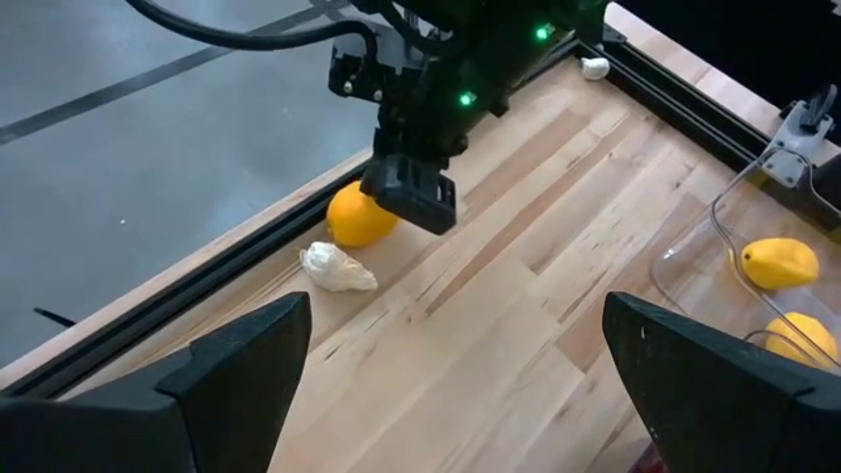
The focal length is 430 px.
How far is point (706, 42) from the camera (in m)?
1.300
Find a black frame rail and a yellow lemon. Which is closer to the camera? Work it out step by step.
Black frame rail: at (733, 142), depth: about 55.4 cm
Yellow lemon: at (360, 222), depth: about 37.9 cm
Depths: 37.9 < 55.4
Closer to the camera: yellow lemon
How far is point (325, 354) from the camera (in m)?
0.355
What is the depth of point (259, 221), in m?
0.395
